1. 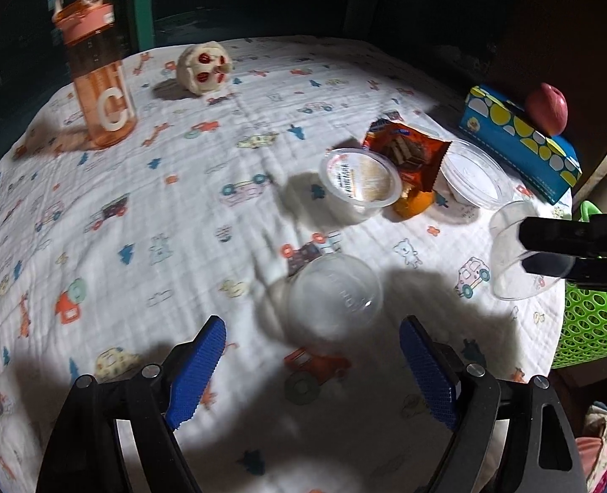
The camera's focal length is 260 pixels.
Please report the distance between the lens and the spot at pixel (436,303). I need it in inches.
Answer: 7
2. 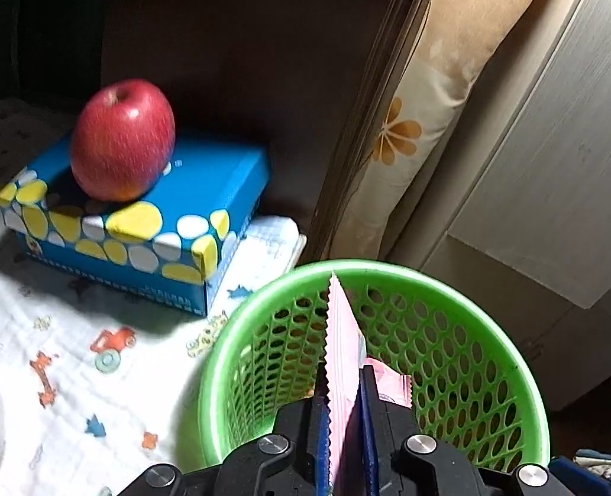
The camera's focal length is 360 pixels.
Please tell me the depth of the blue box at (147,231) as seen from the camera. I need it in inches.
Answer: 9
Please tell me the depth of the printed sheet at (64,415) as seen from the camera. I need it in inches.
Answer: 8
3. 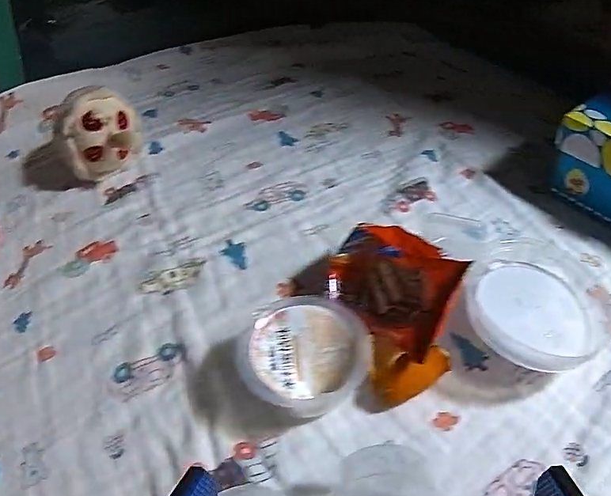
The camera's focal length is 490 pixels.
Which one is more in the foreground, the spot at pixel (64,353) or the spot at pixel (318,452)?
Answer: spot at pixel (318,452)
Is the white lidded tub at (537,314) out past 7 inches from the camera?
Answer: yep
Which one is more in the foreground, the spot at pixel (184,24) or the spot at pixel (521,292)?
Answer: spot at pixel (521,292)
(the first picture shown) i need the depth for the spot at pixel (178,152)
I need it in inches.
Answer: 10
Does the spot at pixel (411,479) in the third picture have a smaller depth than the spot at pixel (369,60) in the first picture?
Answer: yep
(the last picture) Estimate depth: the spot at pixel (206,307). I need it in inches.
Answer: 12
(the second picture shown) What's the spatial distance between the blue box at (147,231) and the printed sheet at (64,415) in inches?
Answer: 6
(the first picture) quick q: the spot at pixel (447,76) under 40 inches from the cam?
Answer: yep
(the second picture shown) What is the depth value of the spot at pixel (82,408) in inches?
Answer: 8
